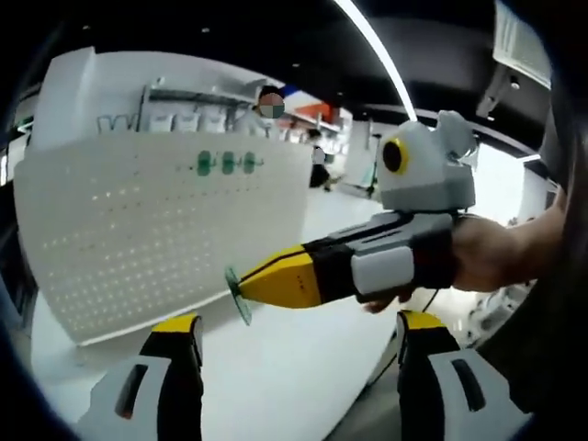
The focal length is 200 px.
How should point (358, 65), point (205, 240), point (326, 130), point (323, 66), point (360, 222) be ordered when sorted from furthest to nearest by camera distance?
point (326, 130) > point (323, 66) > point (358, 65) > point (360, 222) > point (205, 240)

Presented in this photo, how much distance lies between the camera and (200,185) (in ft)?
1.048

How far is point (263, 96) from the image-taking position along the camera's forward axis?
132.7 centimetres

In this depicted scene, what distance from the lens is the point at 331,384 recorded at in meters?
0.254

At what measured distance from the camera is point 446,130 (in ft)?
0.303

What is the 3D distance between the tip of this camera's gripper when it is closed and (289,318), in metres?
0.326

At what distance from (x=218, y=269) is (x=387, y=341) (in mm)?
420

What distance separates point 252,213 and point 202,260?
15.4 centimetres

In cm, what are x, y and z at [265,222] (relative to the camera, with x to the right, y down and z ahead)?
(-7.7, -0.5, 48.3)

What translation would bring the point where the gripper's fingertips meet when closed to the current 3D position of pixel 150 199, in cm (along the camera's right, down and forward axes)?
(-23.7, -9.1, 12.8)

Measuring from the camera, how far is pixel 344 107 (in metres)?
4.391

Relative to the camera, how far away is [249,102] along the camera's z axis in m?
2.300

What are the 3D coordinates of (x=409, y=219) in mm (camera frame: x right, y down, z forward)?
(76, -4, 117)

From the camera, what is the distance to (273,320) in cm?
39.6

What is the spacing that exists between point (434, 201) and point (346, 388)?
1.097ft

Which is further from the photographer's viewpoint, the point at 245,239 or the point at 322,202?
the point at 322,202

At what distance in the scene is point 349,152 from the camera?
4.949 meters

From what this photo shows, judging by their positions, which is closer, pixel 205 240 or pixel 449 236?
pixel 449 236

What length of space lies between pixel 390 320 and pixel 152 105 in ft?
9.662

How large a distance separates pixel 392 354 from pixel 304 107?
439.0 centimetres

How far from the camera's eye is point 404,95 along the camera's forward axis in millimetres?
2574

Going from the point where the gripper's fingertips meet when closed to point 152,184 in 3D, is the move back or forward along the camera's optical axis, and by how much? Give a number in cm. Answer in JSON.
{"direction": "forward", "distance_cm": 12.3}

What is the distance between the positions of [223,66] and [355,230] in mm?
3372

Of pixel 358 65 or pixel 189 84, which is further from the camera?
pixel 358 65

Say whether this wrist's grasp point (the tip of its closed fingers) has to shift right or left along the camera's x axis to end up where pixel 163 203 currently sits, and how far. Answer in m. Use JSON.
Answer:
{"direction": "left", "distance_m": 0.223}

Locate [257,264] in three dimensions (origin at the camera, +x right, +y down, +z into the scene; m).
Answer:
(-0.105, 0.105, 0.509)

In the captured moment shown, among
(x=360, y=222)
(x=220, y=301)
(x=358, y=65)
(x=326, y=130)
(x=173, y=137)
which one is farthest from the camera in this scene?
(x=326, y=130)
